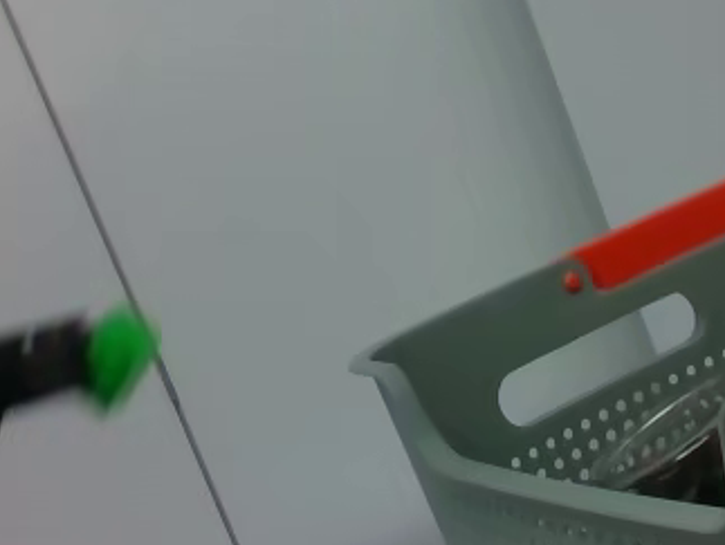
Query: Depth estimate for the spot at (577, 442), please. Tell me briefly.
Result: Depth: 61.6cm.
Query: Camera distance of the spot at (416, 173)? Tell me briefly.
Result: About 93.9cm from the camera.
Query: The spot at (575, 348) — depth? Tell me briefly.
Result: Its depth is about 96.6cm.
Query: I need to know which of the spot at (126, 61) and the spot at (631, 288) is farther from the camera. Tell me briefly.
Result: The spot at (126, 61).
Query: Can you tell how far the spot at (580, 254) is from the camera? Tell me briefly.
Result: About 62.8cm from the camera.
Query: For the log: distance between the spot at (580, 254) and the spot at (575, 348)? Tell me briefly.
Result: Around 34.8cm, point to point.
